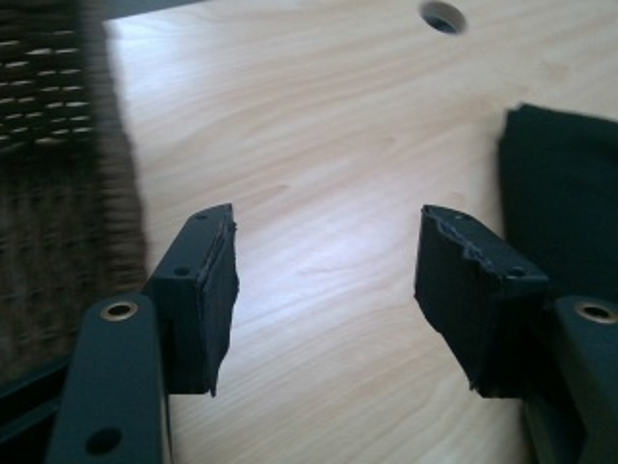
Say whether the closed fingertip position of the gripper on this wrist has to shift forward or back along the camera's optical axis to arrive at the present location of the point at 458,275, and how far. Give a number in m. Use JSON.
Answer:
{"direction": "back", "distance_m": 0.025}

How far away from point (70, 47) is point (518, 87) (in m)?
0.365

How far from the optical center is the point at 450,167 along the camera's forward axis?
12.86 inches

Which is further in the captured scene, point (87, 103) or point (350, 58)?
point (350, 58)

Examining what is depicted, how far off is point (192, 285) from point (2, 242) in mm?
205

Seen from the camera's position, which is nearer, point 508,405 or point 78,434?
point 78,434

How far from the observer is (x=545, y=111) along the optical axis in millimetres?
348

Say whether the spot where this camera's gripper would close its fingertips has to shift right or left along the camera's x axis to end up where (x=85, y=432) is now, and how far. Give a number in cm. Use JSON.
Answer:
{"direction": "left", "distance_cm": 3.0}

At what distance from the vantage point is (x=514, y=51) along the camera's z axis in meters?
0.417

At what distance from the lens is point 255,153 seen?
0.290 metres

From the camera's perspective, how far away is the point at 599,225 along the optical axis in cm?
28.1

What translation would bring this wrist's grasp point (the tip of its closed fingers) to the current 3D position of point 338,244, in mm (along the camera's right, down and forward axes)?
(15, 6, 160)

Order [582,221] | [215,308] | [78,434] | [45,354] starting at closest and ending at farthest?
[78,434], [215,308], [45,354], [582,221]

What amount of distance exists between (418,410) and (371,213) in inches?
4.94

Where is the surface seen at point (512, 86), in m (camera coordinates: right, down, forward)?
(0.186, -0.133, 0.392)

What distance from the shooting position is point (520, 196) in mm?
304

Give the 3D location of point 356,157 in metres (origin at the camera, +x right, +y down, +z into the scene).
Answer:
(0.034, -0.054, 0.309)

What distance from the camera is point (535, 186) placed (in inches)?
11.90

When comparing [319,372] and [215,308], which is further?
[319,372]

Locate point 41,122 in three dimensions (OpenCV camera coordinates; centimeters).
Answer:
(-15.6, -6.4, 23.5)

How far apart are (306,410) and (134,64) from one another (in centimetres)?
26.4

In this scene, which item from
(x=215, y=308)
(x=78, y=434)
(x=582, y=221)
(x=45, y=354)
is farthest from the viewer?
(x=582, y=221)

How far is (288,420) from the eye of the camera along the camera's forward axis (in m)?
0.219

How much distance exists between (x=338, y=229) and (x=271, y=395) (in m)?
0.112

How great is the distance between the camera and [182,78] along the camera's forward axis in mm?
306

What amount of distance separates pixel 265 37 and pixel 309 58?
41 mm

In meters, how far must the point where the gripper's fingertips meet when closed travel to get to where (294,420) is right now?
0.145
